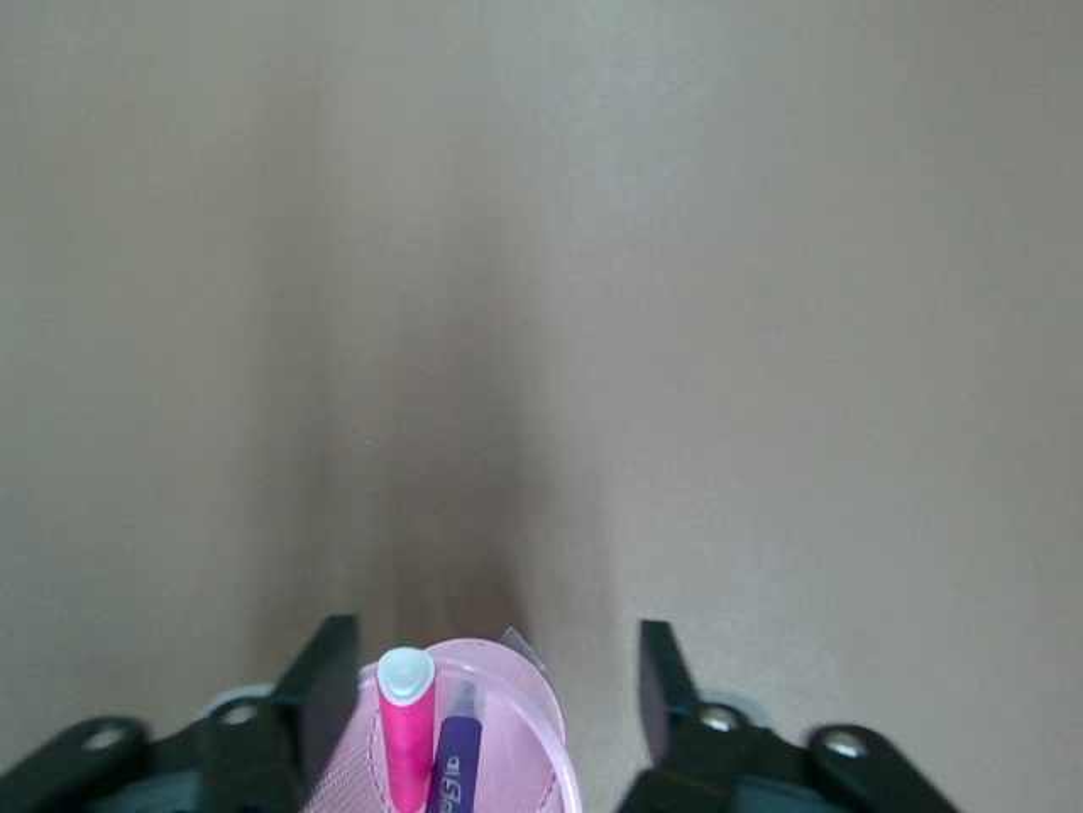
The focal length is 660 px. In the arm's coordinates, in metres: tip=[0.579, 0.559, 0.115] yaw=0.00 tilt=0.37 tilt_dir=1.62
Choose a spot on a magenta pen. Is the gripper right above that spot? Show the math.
Magenta pen: at (403, 669)
Spot straight below the gripper: (525, 618)
Error right in the picture ≈ -0.026 m
Error up in the picture ≈ -0.005 m
Picture right, in the arm's axes = (cos(yaw), sin(yaw)) = (cos(0.00), sin(0.00)) = (1.000, 0.000)
Picture up, in the arm's axes = (-sin(yaw), cos(yaw)) = (0.000, 1.000)
Move = error right × picture right + error up × picture up = -0.026 × (1.000, 0.000) + (-0.005) × (0.000, 1.000) = (-0.026, -0.005) m
Goal = tip + move = (0.579, 0.559) + (-0.026, -0.005) = (0.553, 0.554) m
Distance to move = √((-0.026)² + (-0.005)²) = 0.026 m
Lined up (within 0.02 m)? 0.026 ≥ 0.02, so no
